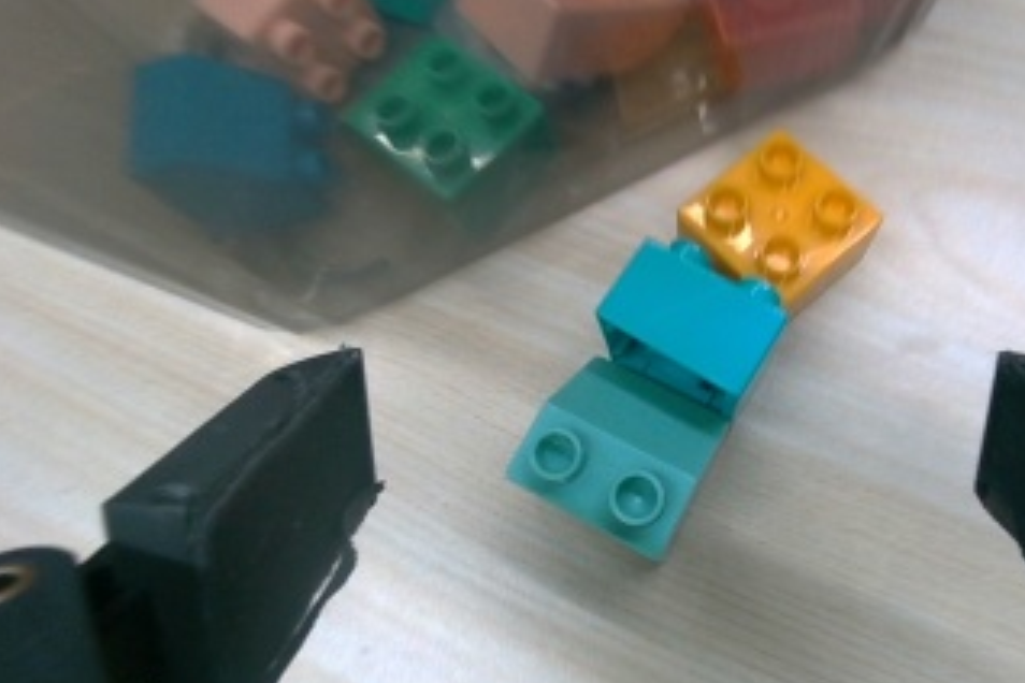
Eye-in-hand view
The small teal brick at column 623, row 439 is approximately 3.2 centimeters in width.
